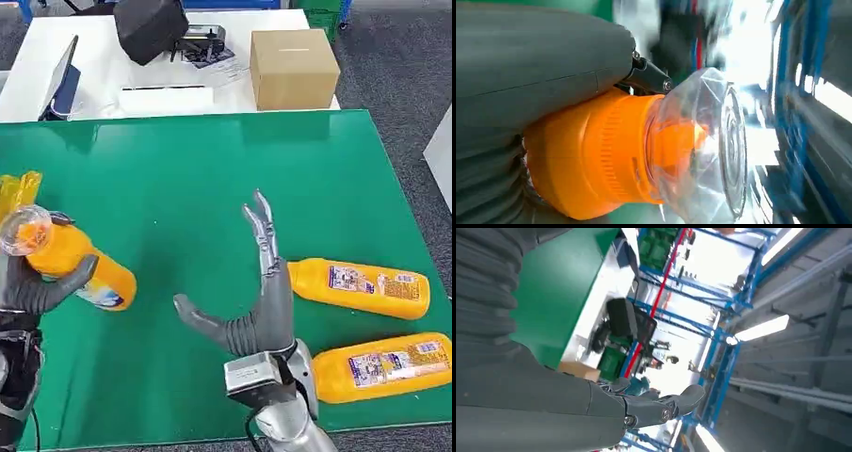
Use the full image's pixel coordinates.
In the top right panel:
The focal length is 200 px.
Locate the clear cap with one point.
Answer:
[703, 145]

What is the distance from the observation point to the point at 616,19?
70.7 centimetres

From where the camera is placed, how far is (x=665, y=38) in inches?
38.24
